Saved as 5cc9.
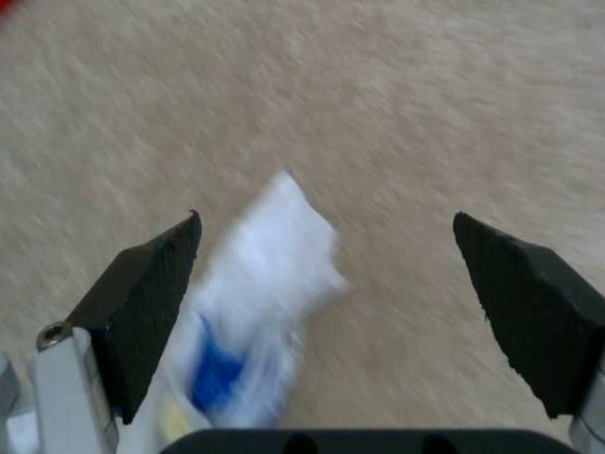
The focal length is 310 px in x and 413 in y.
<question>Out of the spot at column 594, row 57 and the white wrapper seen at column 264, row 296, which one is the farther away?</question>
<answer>Probably the spot at column 594, row 57.</answer>
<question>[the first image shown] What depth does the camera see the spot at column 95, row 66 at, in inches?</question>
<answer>It's 12.1 inches away.</answer>
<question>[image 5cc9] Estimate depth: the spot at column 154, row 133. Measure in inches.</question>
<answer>About 11.3 inches from the camera.</answer>
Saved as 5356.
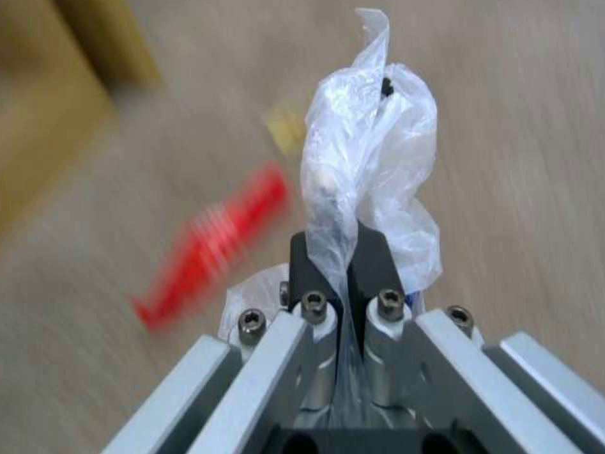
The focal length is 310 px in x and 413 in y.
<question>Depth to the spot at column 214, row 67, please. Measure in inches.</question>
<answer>The spot at column 214, row 67 sits about 28.5 inches away.</answer>
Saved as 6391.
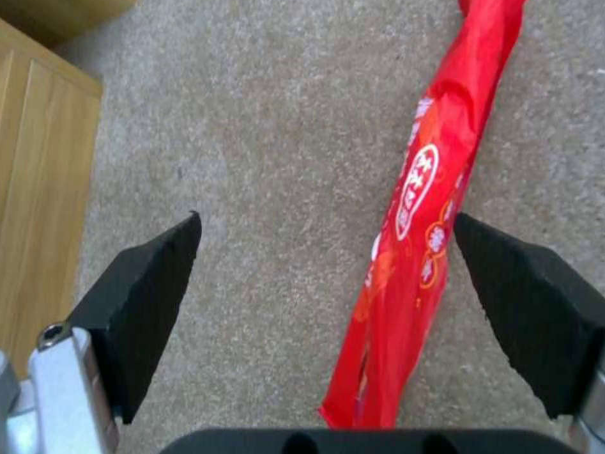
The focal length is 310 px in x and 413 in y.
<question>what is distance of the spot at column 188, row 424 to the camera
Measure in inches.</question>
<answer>10.8 inches or so.</answer>
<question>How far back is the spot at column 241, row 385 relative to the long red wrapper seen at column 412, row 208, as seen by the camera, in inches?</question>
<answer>I'd say 3.2 inches.</answer>
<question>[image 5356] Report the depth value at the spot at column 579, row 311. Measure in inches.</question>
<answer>Close to 13.2 inches.</answer>
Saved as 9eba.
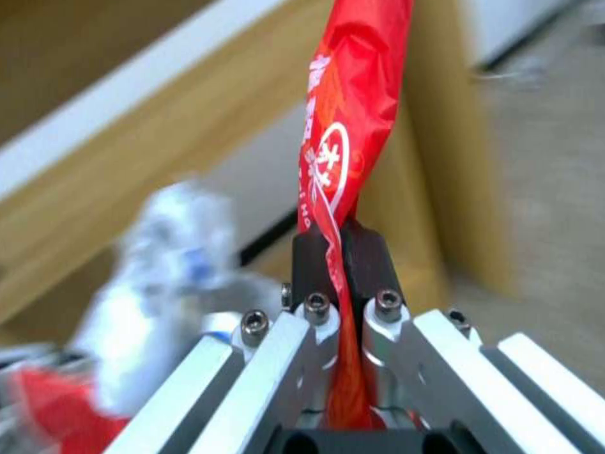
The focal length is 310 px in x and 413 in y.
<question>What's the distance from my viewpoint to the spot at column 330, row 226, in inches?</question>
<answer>It's about 4.6 inches away.</answer>
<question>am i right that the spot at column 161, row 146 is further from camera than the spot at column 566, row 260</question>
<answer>No.</answer>
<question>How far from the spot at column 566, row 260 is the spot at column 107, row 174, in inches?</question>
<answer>Best guess: 29.2 inches.</answer>
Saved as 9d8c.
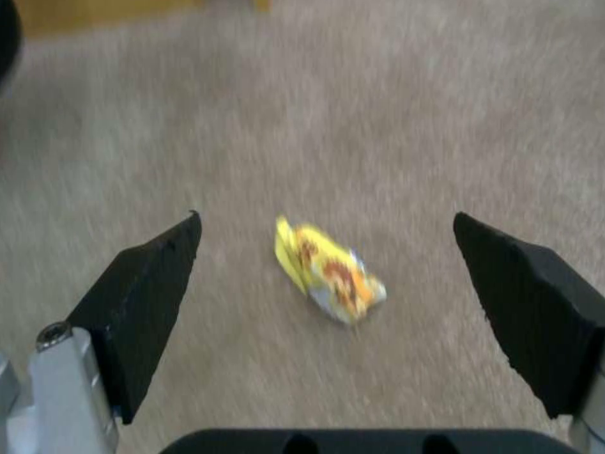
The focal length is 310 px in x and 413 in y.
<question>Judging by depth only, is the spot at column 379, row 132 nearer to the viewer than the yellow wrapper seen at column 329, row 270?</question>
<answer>No.</answer>
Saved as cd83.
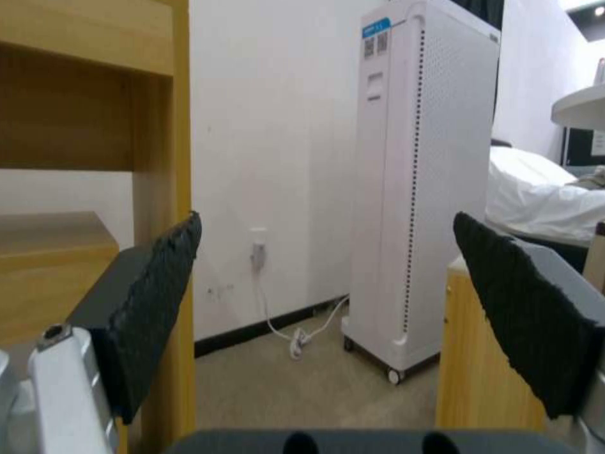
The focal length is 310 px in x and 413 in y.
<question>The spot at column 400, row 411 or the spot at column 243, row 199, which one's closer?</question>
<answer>The spot at column 400, row 411, it seems.</answer>
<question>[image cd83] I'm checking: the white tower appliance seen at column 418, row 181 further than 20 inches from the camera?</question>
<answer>Yes.</answer>
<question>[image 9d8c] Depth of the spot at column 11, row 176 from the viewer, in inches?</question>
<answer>15.6 inches from the camera.</answer>
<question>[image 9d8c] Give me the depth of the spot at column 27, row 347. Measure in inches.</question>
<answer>Its depth is about 11.9 inches.</answer>
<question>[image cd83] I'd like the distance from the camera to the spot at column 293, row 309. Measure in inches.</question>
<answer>Looks like 63.5 inches.</answer>
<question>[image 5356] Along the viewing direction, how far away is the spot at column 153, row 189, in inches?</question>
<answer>The spot at column 153, row 189 sits about 21.3 inches away.</answer>
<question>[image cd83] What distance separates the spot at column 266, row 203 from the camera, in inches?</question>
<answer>It's 57.4 inches away.</answer>
